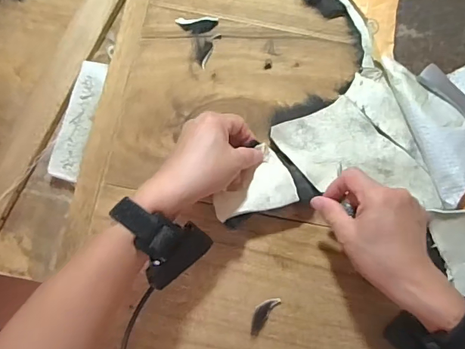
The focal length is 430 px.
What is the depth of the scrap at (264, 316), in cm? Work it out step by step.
Opposite edges: (278, 298), (251, 337)
Actual size ≈ 5.1 cm
Apparent size = √((278 − 251)² + (337 − 298)²) = 47 px
Depth = focal length × actual size ÷ apparent size = 430 × 5.1 ÷ 47 = 46.7 cm
